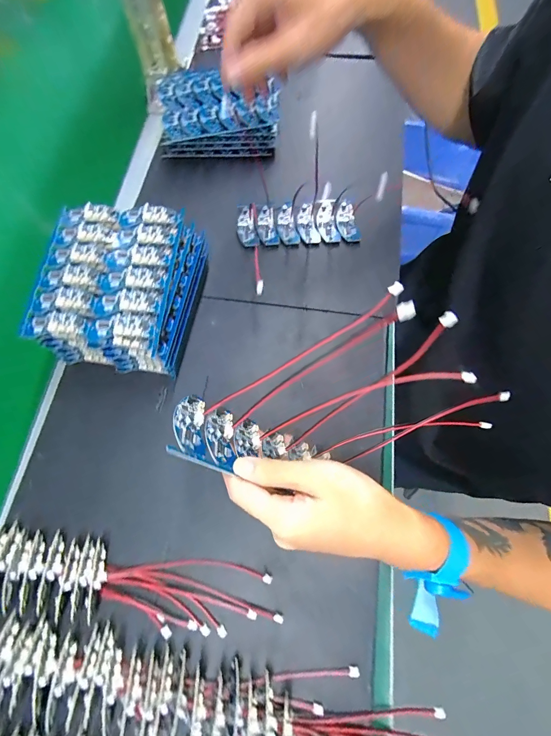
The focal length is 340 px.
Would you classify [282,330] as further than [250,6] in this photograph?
Yes

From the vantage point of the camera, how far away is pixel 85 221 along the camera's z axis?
1.189ft

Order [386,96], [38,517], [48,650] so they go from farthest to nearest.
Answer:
[386,96] > [38,517] > [48,650]

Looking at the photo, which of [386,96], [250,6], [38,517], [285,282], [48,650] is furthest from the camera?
[386,96]

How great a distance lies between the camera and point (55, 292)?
0.336 m

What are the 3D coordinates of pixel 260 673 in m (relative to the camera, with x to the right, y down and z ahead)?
(-0.013, 0.257, 0.285)

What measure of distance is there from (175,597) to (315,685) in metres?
0.138

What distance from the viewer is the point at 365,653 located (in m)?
0.292

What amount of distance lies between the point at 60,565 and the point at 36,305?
0.815ft

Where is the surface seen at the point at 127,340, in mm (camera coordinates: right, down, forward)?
(-141, -26, 322)

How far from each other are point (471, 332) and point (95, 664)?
432 mm

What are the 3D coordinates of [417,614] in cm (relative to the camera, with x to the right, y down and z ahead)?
(9.8, 17.0, 23.4)

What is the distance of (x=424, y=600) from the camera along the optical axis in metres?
0.236

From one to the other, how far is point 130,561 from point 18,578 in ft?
0.312

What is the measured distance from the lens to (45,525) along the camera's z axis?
331 millimetres

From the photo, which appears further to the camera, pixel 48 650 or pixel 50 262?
pixel 50 262

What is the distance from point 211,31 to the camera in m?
0.572

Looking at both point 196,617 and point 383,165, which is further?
point 383,165

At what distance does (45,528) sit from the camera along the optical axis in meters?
0.330

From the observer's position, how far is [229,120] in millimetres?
454

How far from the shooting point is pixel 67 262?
34.9 cm

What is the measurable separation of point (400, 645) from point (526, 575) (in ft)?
0.412

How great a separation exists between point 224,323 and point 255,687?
1.126ft
